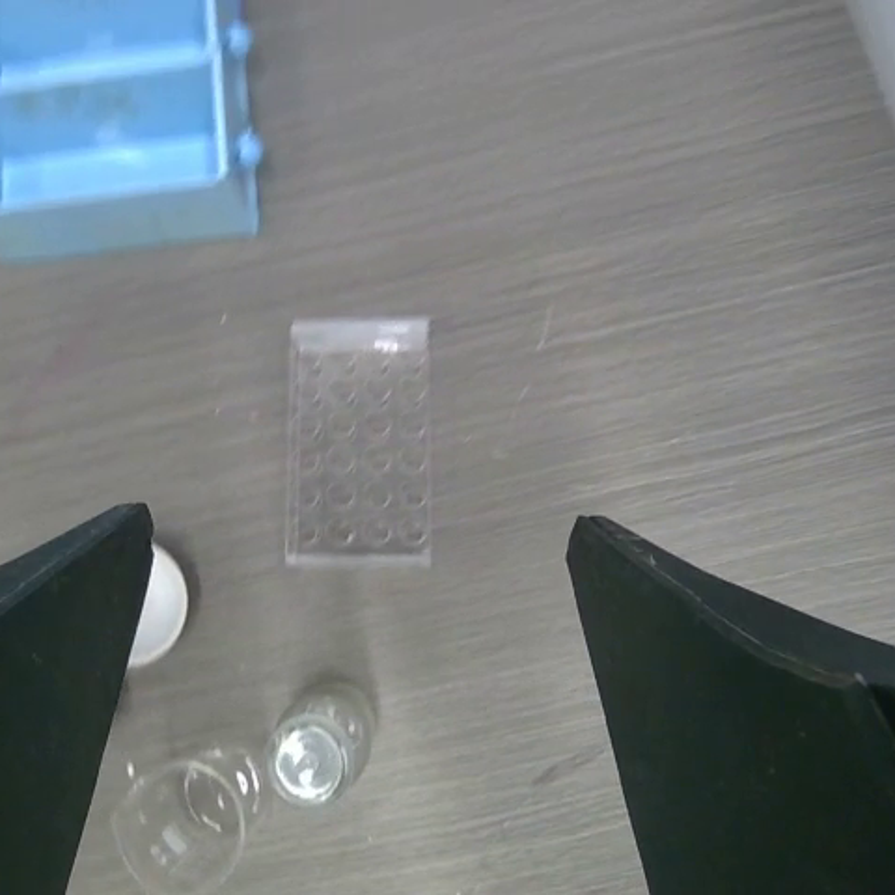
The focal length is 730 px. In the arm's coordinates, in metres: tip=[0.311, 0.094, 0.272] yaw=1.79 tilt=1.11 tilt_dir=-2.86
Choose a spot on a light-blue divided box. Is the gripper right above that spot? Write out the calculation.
Light-blue divided box: pixel (92, 120)
Where the gripper would land: (413, 587)
Gap right in the picture ≈ -0.191 m
Gap up in the picture ≈ 0.273 m
Picture right, in the arm's axes = (cos(yaw), sin(yaw)) = (cos(1.79), sin(1.79)) = (-0.217, 0.976)
Picture up, in the arm's axes = (-sin(yaw), cos(yaw)) = (-0.976, -0.217)
Move = gap right × picture right + gap up × picture up = -0.191 × (-0.217, 0.976) + 0.273 × (-0.976, -0.217) = (-0.225, -0.246) m
New position = tip + move = (0.311, 0.094) + (-0.225, -0.246) = (0.086, -0.152) m
Distance to move = √((-0.225)² + (-0.246)²) = 0.333 m
Lined up (within 0.02 m)? 0.333 ≥ 0.02, so no
